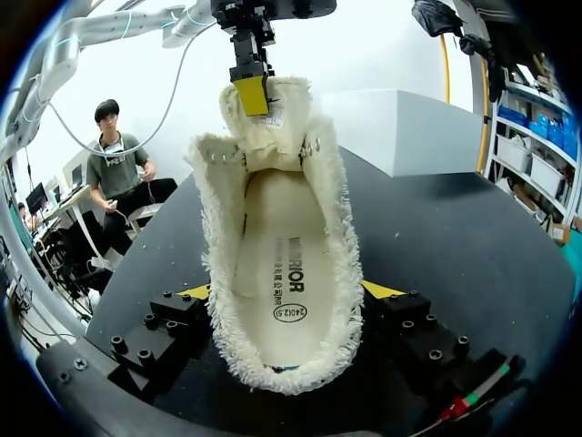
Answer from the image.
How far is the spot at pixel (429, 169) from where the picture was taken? 27.5 cm
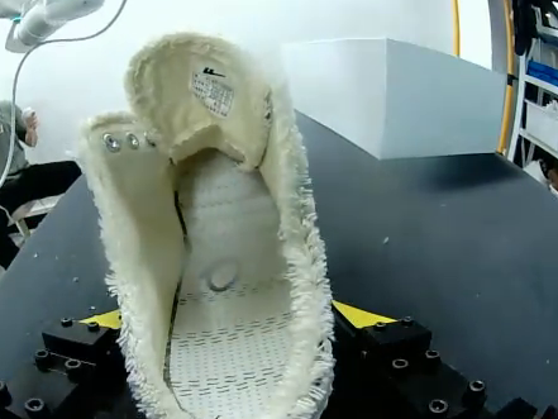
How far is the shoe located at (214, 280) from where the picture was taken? 13.2 cm
